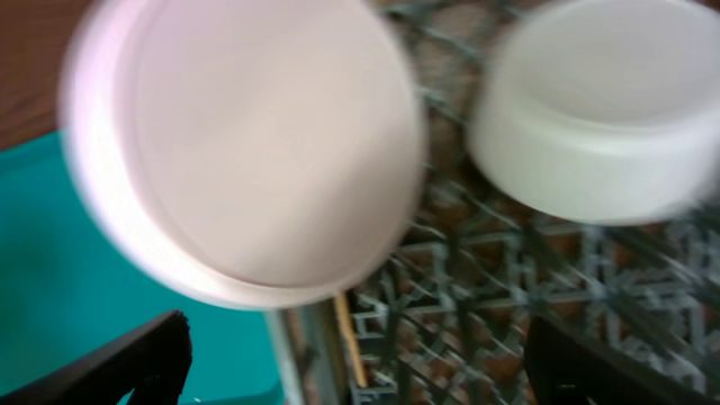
Prompt: which direction should the robot hand go, and how much, to face the white cup at pixel (593, 140) straight on
Give it in millimeters.
Response: right: 98 millimetres, then up: 31 millimetres

Prompt: How much reach is still needed along the approach axis to get level with the white cup at pixel (593, 140) (millimeters)?
Response: ~77 millimetres

